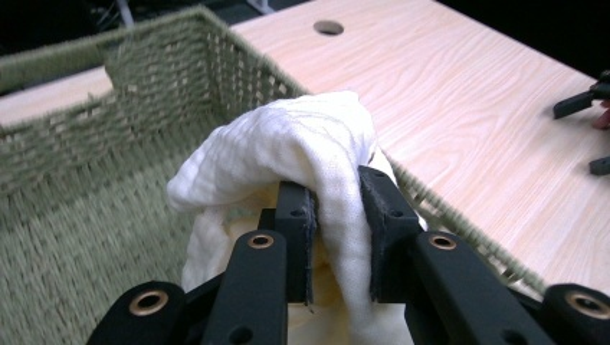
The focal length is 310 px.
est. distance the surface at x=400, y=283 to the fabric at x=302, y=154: 45mm
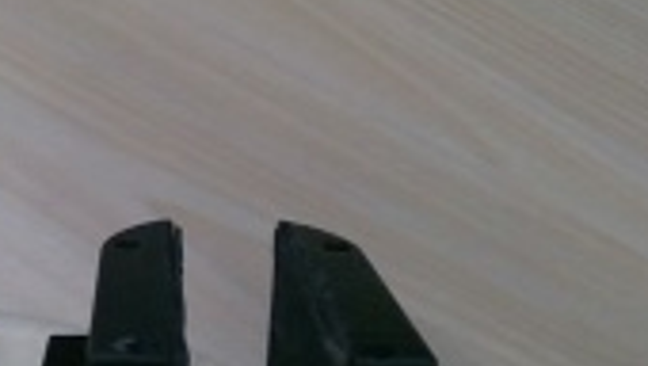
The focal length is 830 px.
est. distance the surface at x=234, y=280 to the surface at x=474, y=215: 54mm
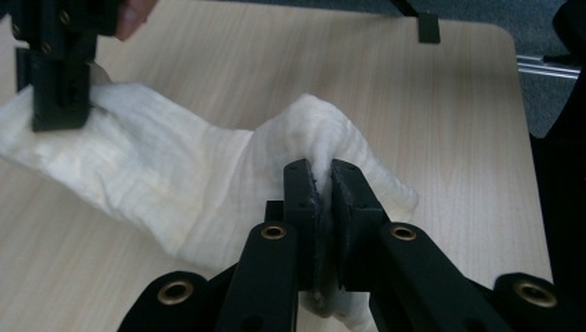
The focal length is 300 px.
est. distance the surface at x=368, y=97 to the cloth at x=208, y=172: 180mm
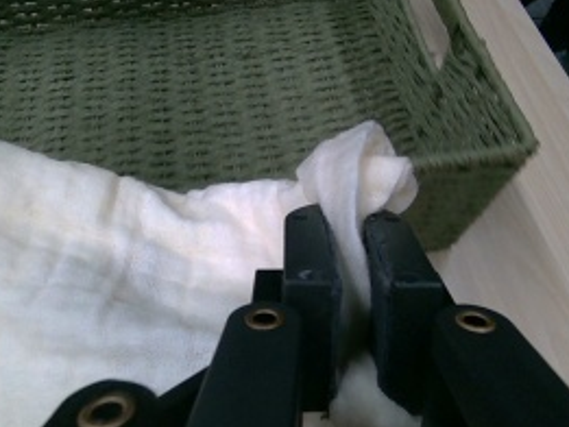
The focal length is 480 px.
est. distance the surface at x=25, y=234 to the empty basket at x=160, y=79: 313mm
